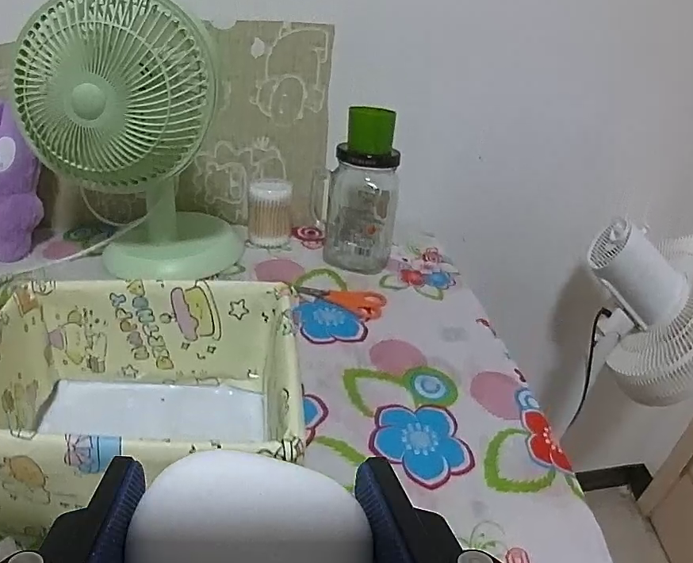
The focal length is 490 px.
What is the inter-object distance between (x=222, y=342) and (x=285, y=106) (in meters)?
0.389

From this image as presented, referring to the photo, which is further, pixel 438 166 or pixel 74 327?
pixel 438 166

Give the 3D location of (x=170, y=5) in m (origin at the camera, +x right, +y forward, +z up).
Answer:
(-0.133, 0.348, 0.239)

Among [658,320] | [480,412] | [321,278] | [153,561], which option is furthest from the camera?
[658,320]

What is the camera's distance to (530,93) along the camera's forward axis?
648 mm

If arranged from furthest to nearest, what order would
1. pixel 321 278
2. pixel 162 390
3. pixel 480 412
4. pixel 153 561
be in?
pixel 321 278 → pixel 480 412 → pixel 162 390 → pixel 153 561

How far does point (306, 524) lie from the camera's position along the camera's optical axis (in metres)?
0.092

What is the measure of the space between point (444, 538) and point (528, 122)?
70.2cm

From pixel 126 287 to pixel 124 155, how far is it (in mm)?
157

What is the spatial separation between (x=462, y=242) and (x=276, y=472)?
26.92 inches

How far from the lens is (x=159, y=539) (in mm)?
85

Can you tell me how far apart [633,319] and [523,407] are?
0.393 m

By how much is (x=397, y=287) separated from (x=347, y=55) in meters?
0.307

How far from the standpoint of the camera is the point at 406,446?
341mm

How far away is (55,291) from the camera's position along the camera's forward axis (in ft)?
0.983

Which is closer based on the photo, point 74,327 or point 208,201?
point 74,327

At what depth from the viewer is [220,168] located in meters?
0.637

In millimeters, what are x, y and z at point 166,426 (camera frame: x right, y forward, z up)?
(-125, 316, -101)

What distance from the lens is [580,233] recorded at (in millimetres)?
771

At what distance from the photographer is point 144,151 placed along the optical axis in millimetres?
400

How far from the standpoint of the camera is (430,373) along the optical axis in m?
0.421

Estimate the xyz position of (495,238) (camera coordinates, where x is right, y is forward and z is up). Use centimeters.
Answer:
(23.7, 75.1, 7.2)

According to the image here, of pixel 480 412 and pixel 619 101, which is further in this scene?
pixel 619 101
